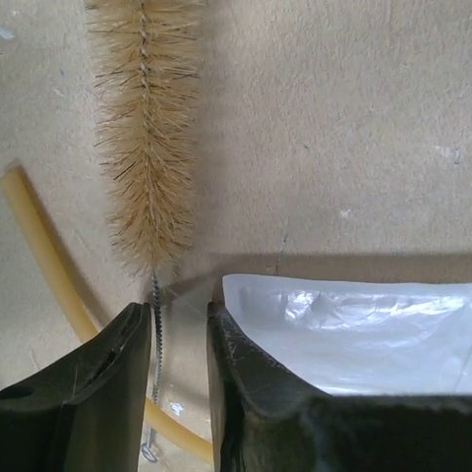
**Question:** If the screen darkens row by row starting at the bottom, which of the bristle brush at 140,29 or the amber rubber tubing at 171,430 goes dark first?
**Answer:** the amber rubber tubing

**Question:** Of the two upright gridlines in a rule-of-thirds overlay, which one, left or right, is closer to the bristle brush at 140,29?
**Answer:** left

**Question:** In a camera coordinate system whose z axis points into the scene, would the amber rubber tubing at 171,430 sit at a lower z than the bristle brush at 140,29?
**Answer:** no

**Question:** If you pan a magnifier downward starting at the photo's top edge, which of the amber rubber tubing at 171,430 or the bristle brush at 140,29 does it pass over first?
**Answer:** the bristle brush

**Question:** Is the bristle brush at 140,29 lost if only the right half of the frame is kept?
**Answer:** yes

